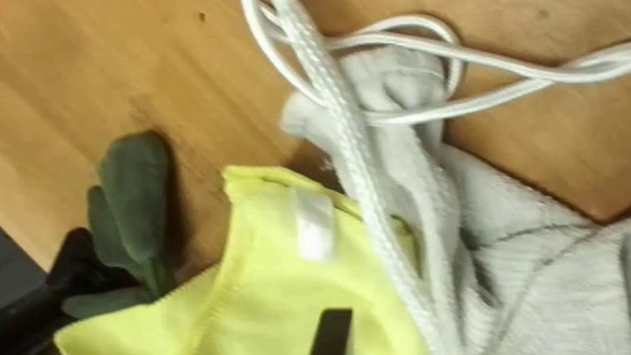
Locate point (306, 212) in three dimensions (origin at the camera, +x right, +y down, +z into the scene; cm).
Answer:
(-0.4, 1.8, 34.9)

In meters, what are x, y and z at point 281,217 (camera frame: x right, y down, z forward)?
(-0.017, 0.021, 0.359)

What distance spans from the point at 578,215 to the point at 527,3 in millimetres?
100

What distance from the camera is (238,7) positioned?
0.376 metres

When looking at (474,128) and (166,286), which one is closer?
(474,128)

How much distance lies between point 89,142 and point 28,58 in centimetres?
6.5

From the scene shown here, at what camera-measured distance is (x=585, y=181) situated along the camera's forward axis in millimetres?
302

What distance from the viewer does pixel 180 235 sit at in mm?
474

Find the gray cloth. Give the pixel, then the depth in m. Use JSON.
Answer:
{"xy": [581, 339], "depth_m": 0.288}

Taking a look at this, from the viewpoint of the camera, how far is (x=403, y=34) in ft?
1.075

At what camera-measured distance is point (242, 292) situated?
393 millimetres

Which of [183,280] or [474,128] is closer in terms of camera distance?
[474,128]

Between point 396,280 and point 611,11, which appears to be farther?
point 396,280

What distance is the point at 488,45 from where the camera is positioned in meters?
0.306

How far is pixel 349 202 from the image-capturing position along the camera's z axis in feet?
1.156

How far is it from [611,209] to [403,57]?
122 millimetres

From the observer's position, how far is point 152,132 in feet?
1.464

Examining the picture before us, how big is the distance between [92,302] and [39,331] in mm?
53
